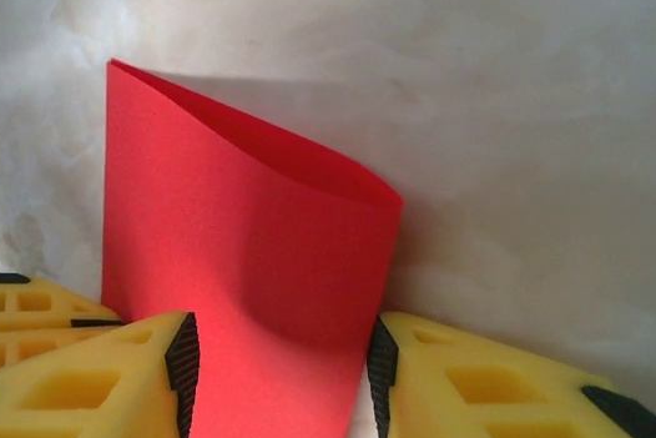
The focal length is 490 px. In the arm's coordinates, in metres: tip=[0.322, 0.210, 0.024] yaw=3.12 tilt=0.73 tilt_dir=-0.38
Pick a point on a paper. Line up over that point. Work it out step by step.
Paper: at (243, 225)
Spot straight below the gripper: (314, 314)
Gap right in the picture ≈ -0.019 m
Gap up in the picture ≈ 0.015 m
Picture right, in the arm's axes = (cos(yaw), sin(yaw)) = (cos(3.12), sin(3.12)) = (-1.000, 0.022)
Picture up, in the arm's axes = (-sin(yaw), cos(yaw)) = (-0.022, -1.000)
Move = gap right × picture right + gap up × picture up = -0.019 × (-1.000, 0.022) + 0.015 × (-0.022, -1.000) = (0.019, -0.015) m
Goal = tip + move = (0.322, 0.210) + (0.019, -0.015) = (0.341, 0.195) m
Length of the move = √(0.019² + (-0.015)²) = 0.024 m
Lined up to begin with (within 0.02 m)? 0.024 ≥ 0.02, so no
